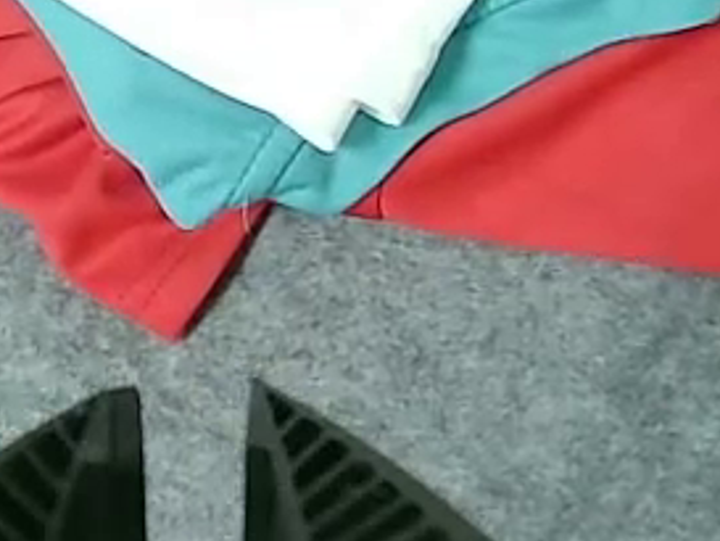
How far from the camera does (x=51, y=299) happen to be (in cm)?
31.5

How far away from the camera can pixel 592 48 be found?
27.7 cm

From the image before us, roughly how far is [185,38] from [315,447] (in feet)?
0.539

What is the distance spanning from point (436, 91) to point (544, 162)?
0.029 metres

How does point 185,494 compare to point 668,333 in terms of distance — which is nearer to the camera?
point 668,333

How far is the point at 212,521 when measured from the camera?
0.297m

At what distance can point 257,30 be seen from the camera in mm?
262

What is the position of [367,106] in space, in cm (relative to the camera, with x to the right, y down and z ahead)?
(0.2, -3.7, 26.7)

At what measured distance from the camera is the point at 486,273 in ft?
0.935

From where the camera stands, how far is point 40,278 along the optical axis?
31.7 centimetres

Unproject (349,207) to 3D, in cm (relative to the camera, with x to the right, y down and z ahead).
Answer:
(-0.2, -1.5, 28.1)

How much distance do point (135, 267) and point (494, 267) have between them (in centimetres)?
9.0

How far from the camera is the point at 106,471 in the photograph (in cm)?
11.7

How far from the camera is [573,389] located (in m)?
0.277

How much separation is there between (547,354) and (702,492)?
0.140ft

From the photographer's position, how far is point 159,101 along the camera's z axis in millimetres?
263

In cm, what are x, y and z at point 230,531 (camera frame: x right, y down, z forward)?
(-3.2, 6.5, 29.6)

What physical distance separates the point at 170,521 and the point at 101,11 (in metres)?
0.128
